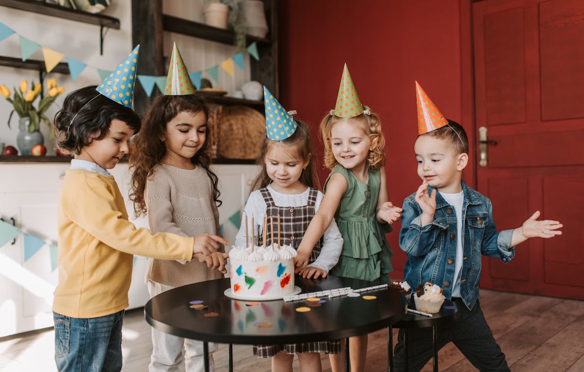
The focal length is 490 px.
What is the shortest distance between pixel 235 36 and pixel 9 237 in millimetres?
2126

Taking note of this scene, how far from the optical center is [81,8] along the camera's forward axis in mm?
2873

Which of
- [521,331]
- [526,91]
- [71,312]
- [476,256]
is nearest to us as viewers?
[71,312]

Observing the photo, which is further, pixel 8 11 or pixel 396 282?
pixel 8 11

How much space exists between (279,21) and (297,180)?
9.48ft

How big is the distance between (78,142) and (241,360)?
118cm

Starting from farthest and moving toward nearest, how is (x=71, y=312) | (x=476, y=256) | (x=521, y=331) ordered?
1. (x=521, y=331)
2. (x=476, y=256)
3. (x=71, y=312)

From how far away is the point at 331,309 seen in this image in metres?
0.96

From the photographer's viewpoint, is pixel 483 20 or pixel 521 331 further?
pixel 483 20

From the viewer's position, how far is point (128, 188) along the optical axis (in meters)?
2.67

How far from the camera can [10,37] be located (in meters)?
2.71

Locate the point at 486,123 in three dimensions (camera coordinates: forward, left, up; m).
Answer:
(3.17, -1.25, 0.40)

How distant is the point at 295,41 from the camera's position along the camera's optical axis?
13.4 feet

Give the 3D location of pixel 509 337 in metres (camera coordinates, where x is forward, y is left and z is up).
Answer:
(2.25, -0.99, -0.69)

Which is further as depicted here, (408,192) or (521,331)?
(408,192)

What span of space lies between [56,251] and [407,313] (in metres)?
1.90

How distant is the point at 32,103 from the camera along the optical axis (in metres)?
2.83

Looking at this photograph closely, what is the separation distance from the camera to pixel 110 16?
3.01 metres

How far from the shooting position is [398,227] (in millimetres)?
3424

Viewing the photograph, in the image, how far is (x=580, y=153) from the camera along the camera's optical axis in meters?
2.84

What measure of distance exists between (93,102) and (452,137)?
986mm

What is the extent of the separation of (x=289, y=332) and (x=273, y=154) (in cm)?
82

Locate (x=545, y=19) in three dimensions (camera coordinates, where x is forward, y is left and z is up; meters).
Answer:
(2.92, -1.51, 0.99)
